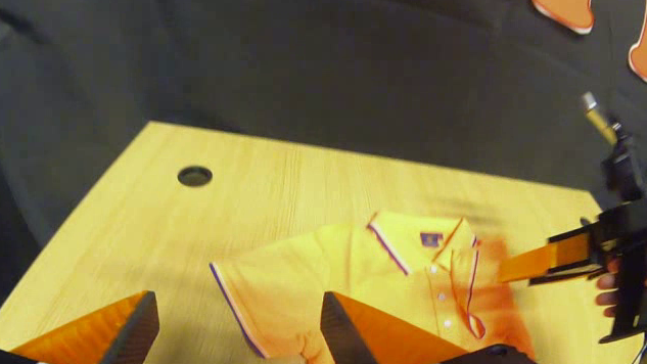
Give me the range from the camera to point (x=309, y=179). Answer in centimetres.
53.9
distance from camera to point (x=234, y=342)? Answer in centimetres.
28.3
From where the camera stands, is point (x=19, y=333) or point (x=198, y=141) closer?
point (x=19, y=333)
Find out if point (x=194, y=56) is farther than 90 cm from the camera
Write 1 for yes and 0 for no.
0
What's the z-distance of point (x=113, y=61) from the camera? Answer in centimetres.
44.7
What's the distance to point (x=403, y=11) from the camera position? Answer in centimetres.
42.2
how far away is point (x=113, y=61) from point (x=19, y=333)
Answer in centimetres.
50.9
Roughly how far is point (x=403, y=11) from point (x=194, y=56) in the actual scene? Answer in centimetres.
34.9
